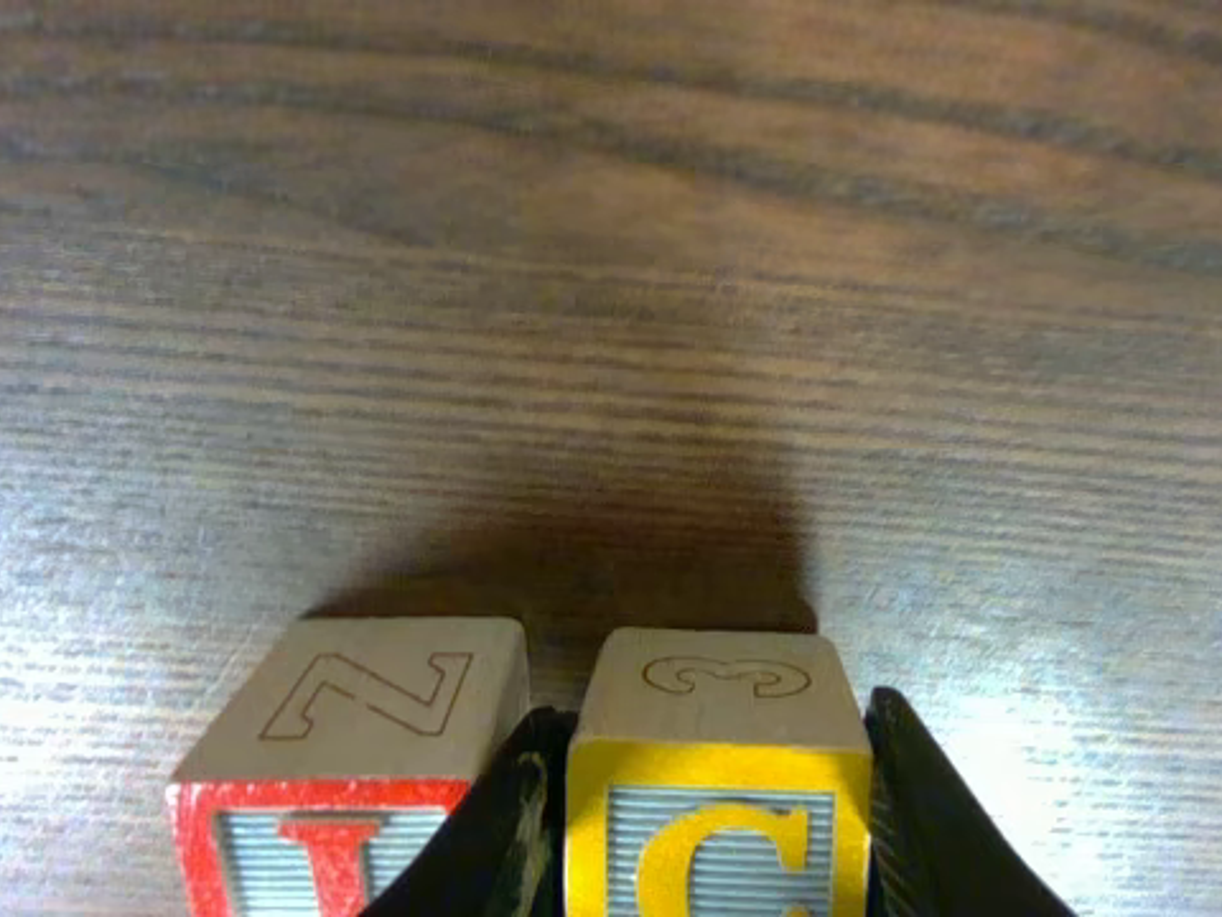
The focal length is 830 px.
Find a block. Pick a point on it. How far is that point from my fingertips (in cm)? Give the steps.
Where the fingertips would meet: at (687, 753), depth ≈ 9.5 cm
Block: at (721, 750), depth ≈ 7.6 cm
Forward = object depth - fingertip depth = 7.6 - 9.5 = -1.9 cm
Right of the fingertips ≈ 0.3 cm
Down from the fingertips ≈ -0.7 cm
Straight-line distance = √(forward² + right² + down²) = √((-1.9)² + 0.3² + (-0.7)²) = 2.0 cm
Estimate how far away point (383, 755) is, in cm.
8.0
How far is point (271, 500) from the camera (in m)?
0.101
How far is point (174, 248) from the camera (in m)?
0.091
